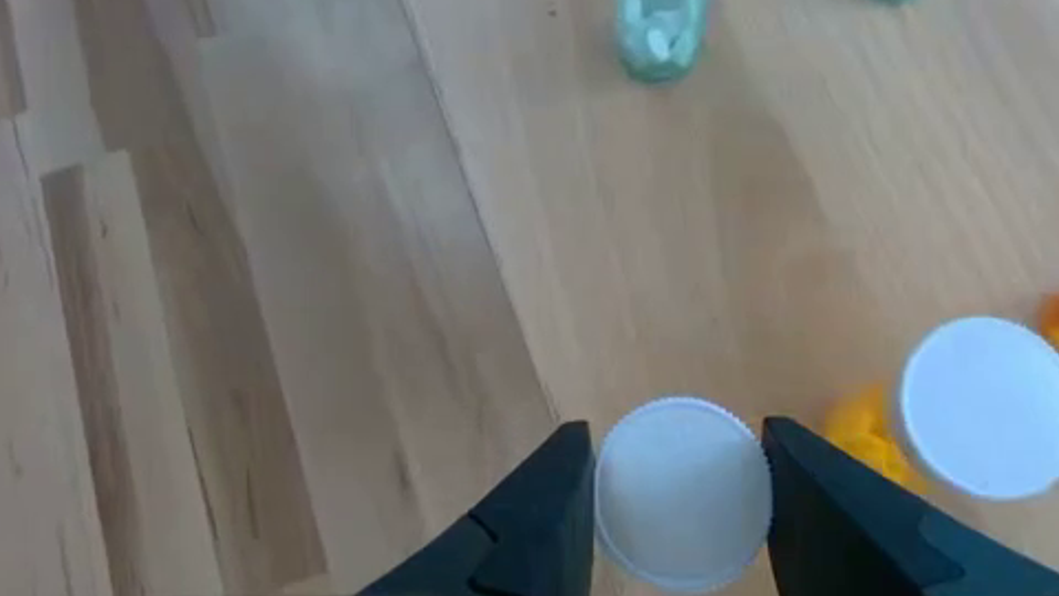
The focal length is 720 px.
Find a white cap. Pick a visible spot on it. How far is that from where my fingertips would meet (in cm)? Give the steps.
Where the fingertips would meet: pixel (682, 449), depth ~ 10.9 cm
White cap: pixel (680, 471), depth ~ 9.8 cm
Forward = object depth - fingertip depth = 9.8 - 10.9 = -1.1 cm
Right of the fingertips ~ -0.1 cm
Down from the fingertips ~ 0.1 cm
Straight-line distance = sqrt(forward**2 + right**2 + down**2) = sqrt((-1.1)**2 + (-0.1)**2 + 0.1**2) = 1.1 cm
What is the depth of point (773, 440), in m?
0.10
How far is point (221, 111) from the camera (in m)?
0.36
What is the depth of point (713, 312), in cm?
17.1
